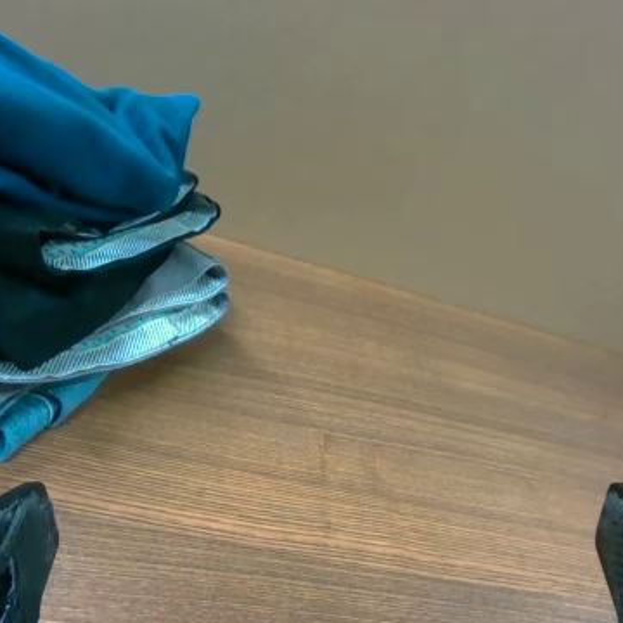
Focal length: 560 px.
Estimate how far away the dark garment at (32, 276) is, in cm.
26.9
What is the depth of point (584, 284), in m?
0.666
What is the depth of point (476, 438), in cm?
45.0
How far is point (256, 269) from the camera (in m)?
0.568
